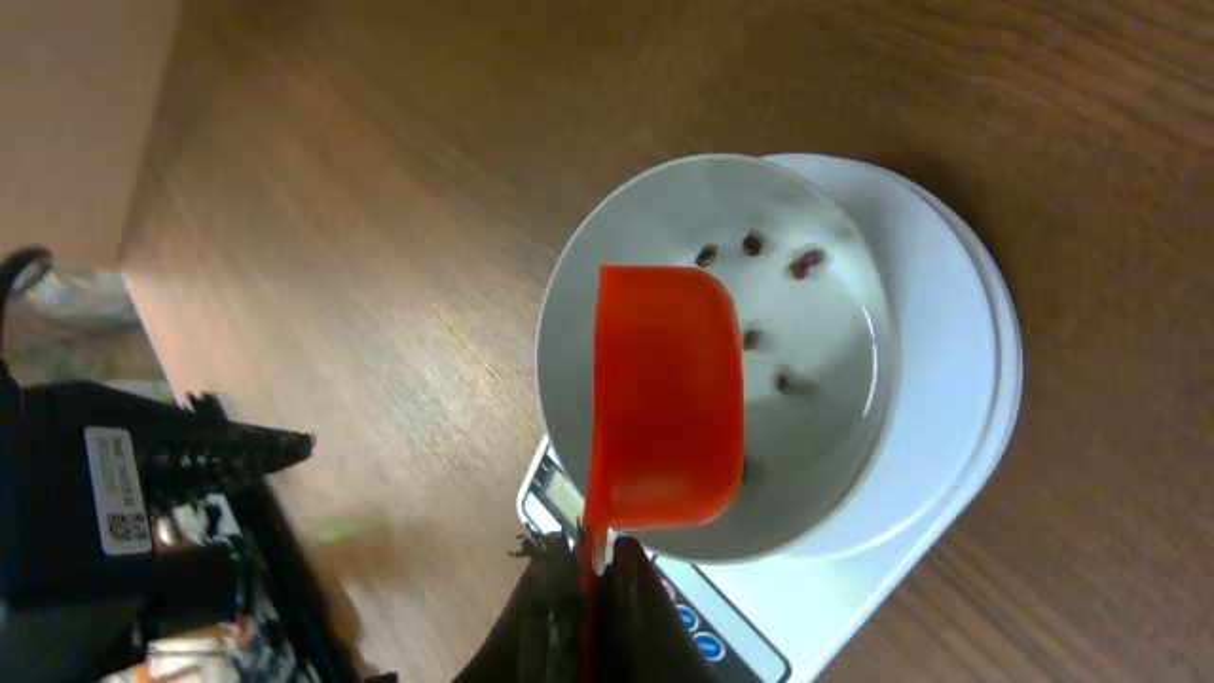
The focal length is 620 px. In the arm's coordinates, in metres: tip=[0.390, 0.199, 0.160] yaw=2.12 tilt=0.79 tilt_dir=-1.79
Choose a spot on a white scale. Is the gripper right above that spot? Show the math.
White scale: at (772, 609)
Spot straight below the gripper: (810, 486)
Offset right in the picture ≈ -0.029 m
Offset up in the picture ≈ -0.053 m
Picture right, in the arm's axes = (cos(yaw), sin(yaw)) = (cos(2.12), sin(2.12)) = (-0.522, 0.853)
Picture up, in the arm's axes = (-sin(yaw), cos(yaw)) = (-0.853, -0.522)
Move = offset right × picture right + offset up × picture up = -0.029 × (-0.522, 0.853) + (-0.053) × (-0.853, -0.522) = (0.060, 0.003) m
Target = tip + move = (0.390, 0.199) + (0.060, 0.003) = (0.450, 0.202) m
Length of the move = √(0.060² + 0.003²) = 0.060 m
Lined up (within 0.02 m)? 0.060 ≥ 0.02, so no
